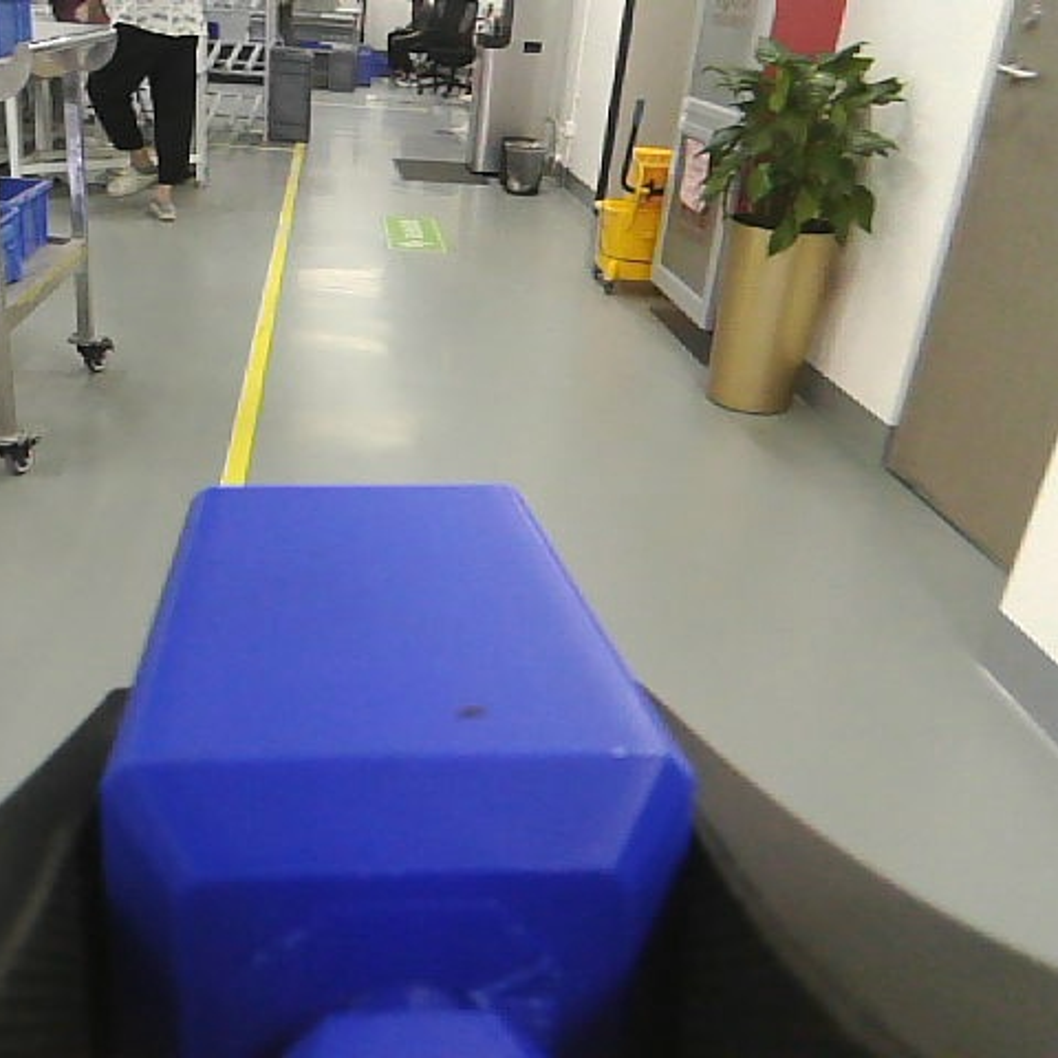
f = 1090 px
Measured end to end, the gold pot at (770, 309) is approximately 0.46 metres.
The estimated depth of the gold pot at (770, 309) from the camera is 3.07 metres.
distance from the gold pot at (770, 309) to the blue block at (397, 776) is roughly 3.23 metres
